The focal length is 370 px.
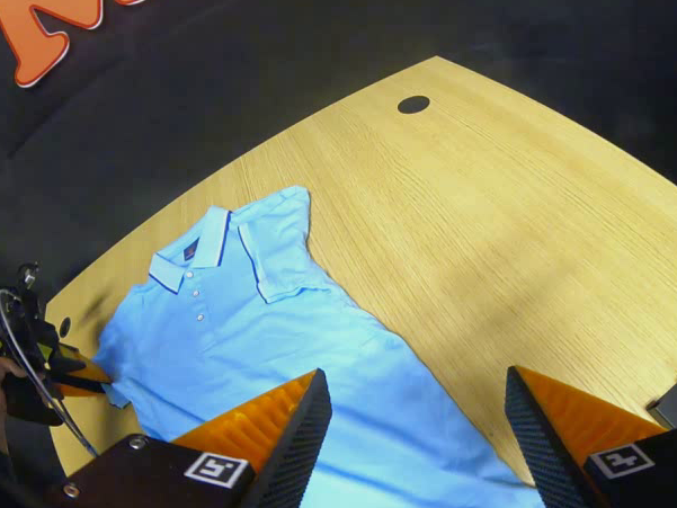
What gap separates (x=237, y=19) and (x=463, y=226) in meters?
0.447

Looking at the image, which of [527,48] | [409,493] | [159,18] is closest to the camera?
[409,493]

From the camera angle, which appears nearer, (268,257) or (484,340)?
(484,340)

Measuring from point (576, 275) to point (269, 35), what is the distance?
0.534 meters

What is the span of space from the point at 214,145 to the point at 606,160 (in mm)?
597

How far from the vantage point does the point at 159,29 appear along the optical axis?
364 millimetres

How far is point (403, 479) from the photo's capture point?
0.237m

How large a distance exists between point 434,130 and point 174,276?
0.441m

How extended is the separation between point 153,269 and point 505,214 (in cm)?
50.5

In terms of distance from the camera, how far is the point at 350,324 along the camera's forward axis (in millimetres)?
341

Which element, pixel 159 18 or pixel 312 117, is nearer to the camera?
pixel 159 18

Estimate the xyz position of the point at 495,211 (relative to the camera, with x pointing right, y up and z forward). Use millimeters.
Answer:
(159, 48, 341)

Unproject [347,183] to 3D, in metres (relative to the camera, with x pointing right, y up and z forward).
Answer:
(0.010, 0.105, 0.463)

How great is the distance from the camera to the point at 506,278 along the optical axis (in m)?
0.298

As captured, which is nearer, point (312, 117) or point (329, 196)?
point (329, 196)

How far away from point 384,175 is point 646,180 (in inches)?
12.35

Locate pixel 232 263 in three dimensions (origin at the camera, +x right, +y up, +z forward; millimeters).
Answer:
(-140, -15, 462)

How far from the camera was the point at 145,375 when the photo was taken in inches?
16.29

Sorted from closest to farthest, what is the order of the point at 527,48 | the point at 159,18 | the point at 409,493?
1. the point at 409,493
2. the point at 159,18
3. the point at 527,48

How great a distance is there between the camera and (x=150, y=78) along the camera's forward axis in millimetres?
425

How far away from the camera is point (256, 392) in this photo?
13.19 inches

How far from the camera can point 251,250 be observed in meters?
0.451

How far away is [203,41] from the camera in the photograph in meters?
0.408
